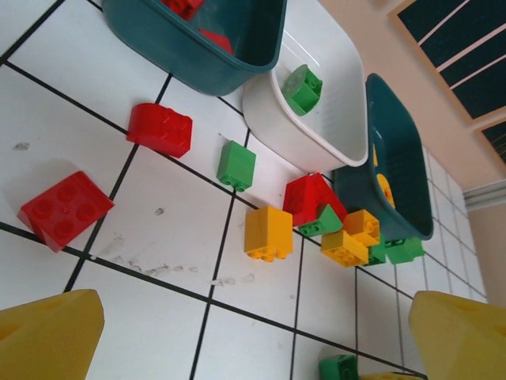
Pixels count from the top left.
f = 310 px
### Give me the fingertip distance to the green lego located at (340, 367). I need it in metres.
0.248

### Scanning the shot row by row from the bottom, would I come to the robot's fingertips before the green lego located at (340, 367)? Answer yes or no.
No

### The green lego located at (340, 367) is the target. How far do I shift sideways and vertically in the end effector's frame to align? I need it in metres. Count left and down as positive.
-0.081, 0.203

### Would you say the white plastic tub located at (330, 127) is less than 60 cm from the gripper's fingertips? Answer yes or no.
Yes

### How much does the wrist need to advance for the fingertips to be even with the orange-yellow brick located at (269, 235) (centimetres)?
15.8

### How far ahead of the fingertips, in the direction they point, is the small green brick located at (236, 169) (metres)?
0.203

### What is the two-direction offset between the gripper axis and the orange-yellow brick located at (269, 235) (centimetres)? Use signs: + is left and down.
-1.4, 8.2

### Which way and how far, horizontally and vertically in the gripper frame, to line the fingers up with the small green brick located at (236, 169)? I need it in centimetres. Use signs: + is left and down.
1.7, 4.0

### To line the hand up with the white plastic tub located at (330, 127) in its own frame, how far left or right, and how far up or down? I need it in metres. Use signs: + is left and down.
-0.108, 0.041

